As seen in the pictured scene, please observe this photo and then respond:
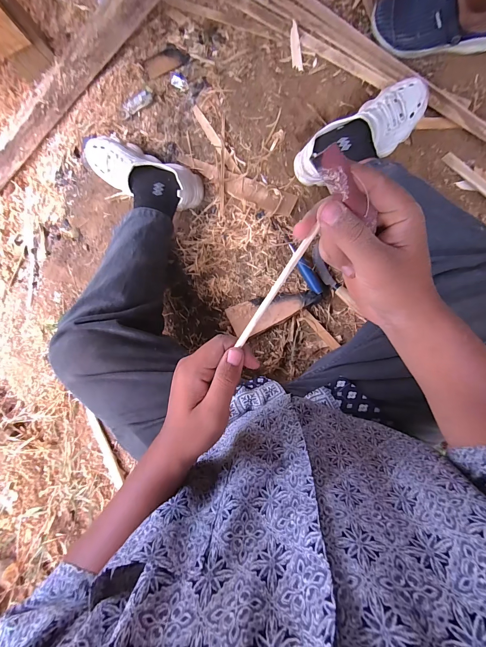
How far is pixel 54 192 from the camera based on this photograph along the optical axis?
92.7 centimetres

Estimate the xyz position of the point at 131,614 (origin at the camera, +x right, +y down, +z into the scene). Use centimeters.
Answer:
(-7.3, 19.1, 19.0)

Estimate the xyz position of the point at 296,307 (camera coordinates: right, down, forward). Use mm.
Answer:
(120, -36, 646)

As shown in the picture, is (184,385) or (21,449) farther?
(21,449)

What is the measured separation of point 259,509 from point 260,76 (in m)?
0.924

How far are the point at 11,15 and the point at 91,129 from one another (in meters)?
0.285

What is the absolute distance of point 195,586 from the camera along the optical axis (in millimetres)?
208

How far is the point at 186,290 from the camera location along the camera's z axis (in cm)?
72.7

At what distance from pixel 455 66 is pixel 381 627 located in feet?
3.256

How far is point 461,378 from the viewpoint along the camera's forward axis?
249mm

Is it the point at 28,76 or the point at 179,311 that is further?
the point at 28,76

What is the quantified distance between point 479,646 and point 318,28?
1031mm

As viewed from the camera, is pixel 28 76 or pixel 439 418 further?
pixel 28 76

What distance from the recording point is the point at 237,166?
0.733m

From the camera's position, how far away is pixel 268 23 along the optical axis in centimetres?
72.7

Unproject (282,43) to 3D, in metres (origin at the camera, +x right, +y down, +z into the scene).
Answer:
(0.099, -0.696, 0.717)

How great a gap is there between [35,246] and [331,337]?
1.007 m

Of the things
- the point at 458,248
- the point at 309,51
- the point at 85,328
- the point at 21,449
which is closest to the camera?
the point at 458,248

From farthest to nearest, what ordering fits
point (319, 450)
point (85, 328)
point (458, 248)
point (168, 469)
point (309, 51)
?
point (309, 51)
point (85, 328)
point (458, 248)
point (319, 450)
point (168, 469)

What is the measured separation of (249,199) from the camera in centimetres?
70.4

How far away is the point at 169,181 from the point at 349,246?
580mm

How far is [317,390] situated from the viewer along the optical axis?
44.8 centimetres

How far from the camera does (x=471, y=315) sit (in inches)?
15.50
